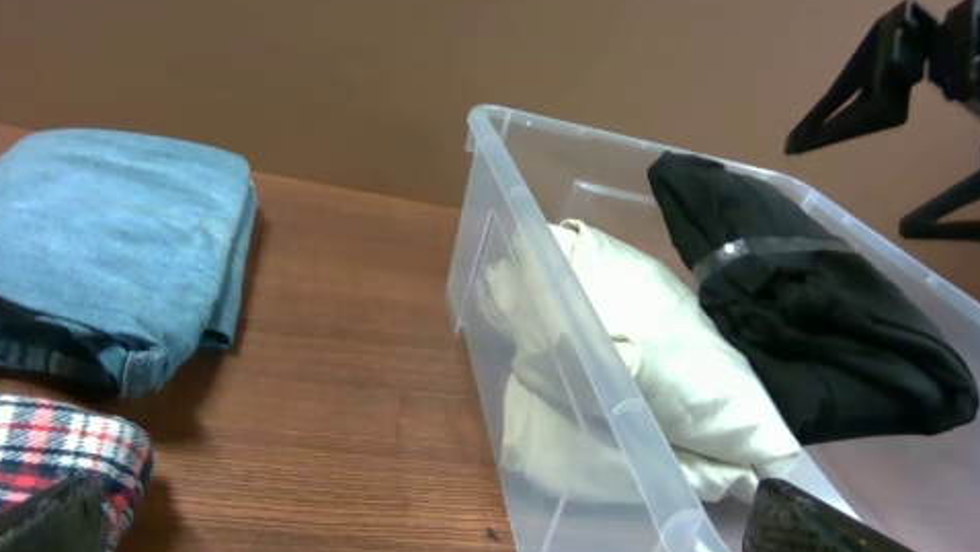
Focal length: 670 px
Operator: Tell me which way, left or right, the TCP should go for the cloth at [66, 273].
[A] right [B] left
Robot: B
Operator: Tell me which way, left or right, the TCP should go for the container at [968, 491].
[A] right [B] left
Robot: A
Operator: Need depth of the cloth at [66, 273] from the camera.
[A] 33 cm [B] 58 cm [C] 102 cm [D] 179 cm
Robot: A
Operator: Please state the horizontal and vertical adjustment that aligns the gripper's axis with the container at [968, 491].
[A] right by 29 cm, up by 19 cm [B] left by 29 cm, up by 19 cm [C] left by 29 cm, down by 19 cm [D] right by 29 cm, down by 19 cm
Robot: D
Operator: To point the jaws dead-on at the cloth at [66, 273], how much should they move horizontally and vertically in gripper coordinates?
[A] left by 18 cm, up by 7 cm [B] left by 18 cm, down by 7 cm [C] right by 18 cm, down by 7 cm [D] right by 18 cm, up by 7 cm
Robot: B
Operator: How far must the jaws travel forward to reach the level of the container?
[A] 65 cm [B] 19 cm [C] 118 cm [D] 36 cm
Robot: B
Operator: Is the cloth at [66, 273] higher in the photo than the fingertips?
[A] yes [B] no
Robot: A
